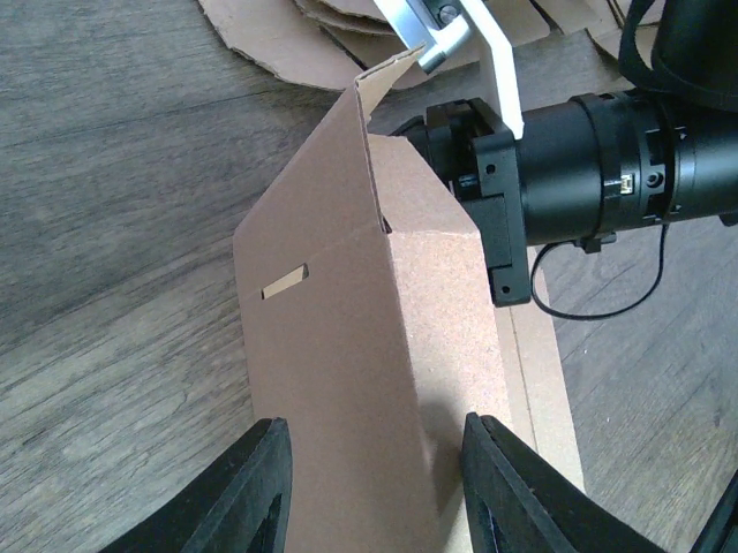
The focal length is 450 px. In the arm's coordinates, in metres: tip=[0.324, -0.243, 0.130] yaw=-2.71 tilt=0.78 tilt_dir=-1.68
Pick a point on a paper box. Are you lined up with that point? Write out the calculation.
Paper box: pixel (377, 339)
Going straight down, the gripper lands at: (326, 430)
Error right in the image ≈ 0.003 m
Error up in the image ≈ 0.023 m
Image right, in the arm's axes = (cos(yaw), sin(yaw)) = (cos(-2.71), sin(-2.71)) = (-0.908, -0.418)
Image up, in the arm's axes = (-sin(yaw), cos(yaw)) = (0.418, -0.908)
Move = error right · image right + error up · image up = 0.003 · (-0.908, -0.418) + 0.023 · (0.418, -0.908) = (0.007, -0.022) m
New position = tip + move = (0.324, -0.243) + (0.007, -0.022) = (0.331, -0.265) m
Length of the move = √(0.007² + (-0.022)²) = 0.023 m
Lined up (within 0.02 m)? 0.023 ≥ 0.02, so no
